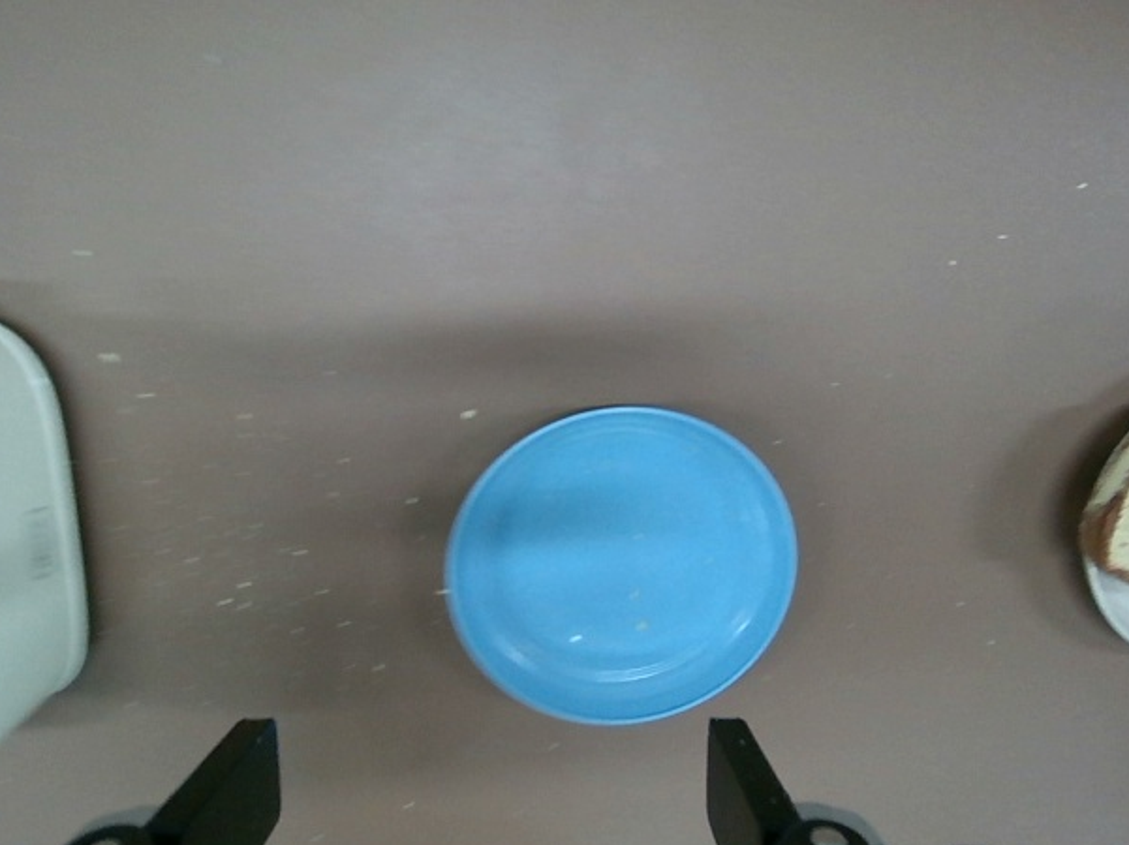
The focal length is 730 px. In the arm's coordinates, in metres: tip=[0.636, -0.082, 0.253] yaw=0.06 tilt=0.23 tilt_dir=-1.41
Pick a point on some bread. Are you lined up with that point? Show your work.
Bread: at (1109, 521)
Going straight down, the gripper lands at: (511, 422)
Gap right in the picture ≈ 0.333 m
Gap up in the picture ≈ -0.057 m
Picture right, in the arm's axes = (cos(yaw), sin(yaw)) = (cos(0.06), sin(0.06)) = (0.998, 0.060)
Picture up, in the arm's axes = (-sin(yaw), cos(yaw)) = (-0.060, 0.998)
Move = gap right * picture right + gap up * picture up = 0.333 * (0.998, 0.060) + (-0.057) * (-0.060, 0.998) = (0.336, -0.037) m
Goal = tip + move = (0.636, -0.082) + (0.336, -0.037) = (0.972, -0.119) m
Distance to move = sqrt(0.336^2 + (-0.037)^2) = 0.338 m
Lined up (within 0.02 m)? 0.338 >= 0.02, so no
